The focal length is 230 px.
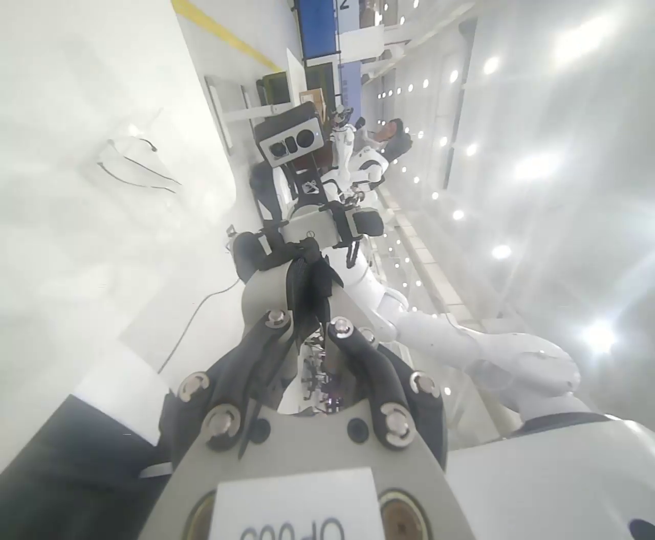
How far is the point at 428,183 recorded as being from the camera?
5.819 meters

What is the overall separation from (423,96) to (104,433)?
7437 millimetres

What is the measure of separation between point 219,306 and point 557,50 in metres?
5.216

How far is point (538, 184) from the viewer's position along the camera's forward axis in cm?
352.4

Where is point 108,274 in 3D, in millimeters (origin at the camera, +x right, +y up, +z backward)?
(-191, -6, -211)

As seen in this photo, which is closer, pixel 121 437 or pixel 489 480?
pixel 489 480

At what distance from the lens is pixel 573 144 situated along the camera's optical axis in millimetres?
3050

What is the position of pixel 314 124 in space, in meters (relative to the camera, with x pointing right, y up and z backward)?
(0.000, 0.133, -0.211)

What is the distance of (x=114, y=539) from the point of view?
0.419m

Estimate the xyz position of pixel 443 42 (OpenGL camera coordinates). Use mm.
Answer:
(2683, 4716, -4770)

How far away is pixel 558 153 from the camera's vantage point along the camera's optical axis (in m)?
3.220

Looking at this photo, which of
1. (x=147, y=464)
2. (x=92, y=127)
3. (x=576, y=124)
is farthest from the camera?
(x=576, y=124)

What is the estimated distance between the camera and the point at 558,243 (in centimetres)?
341.1

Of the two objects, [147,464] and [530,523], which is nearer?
[530,523]

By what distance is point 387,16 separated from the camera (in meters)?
5.008

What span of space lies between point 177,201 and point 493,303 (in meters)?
5.820

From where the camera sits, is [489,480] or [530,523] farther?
[489,480]

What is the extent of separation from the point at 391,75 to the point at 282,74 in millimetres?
4868

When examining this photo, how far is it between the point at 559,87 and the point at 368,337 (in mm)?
5081

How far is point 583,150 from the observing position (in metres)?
2.971

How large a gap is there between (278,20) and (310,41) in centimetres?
130.1

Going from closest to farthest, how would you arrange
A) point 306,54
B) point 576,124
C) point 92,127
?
point 92,127 → point 576,124 → point 306,54

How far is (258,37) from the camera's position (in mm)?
2666
